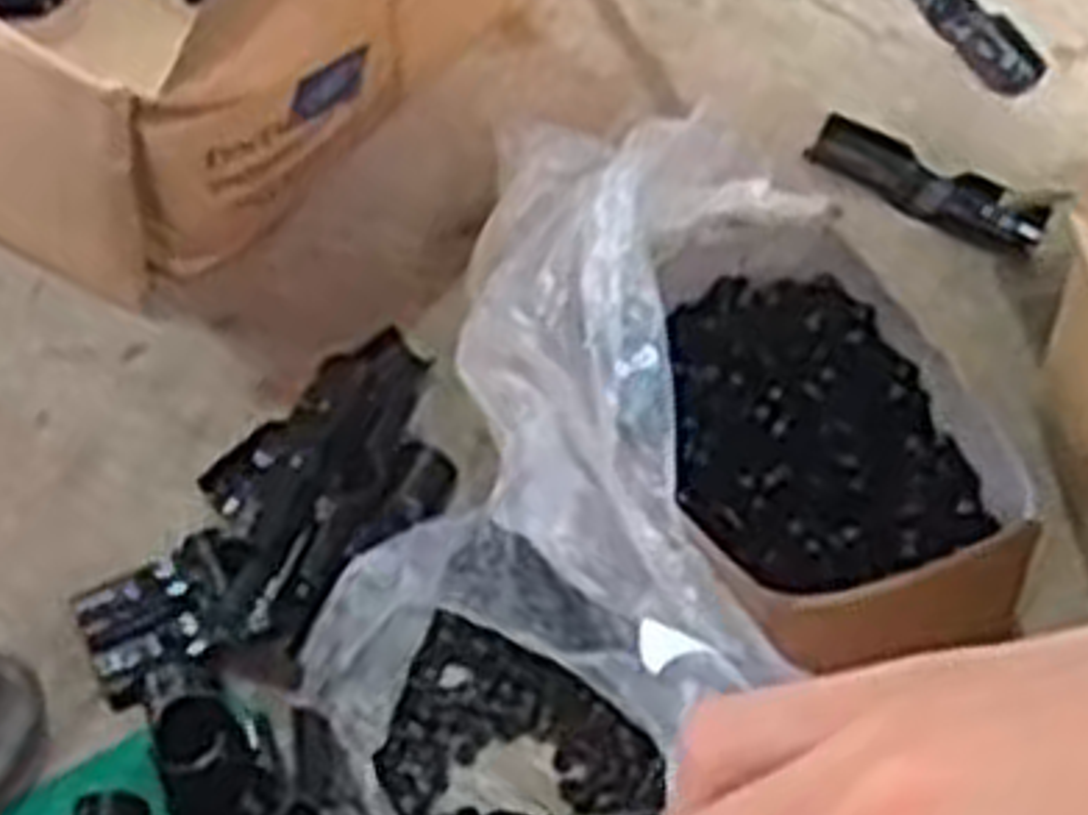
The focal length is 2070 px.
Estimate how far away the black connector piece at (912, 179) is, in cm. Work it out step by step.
Edge pixels: (810, 143), (1042, 240)
Actual size ~ 13.1 cm
Size in pixels = sqrt((1042 - 810)**2 + (240 - 143)**2) = 251 px
Distance from the camera = focal length * actual size / size in pixels = 2070 * 13.1 / 251 = 108.0 cm
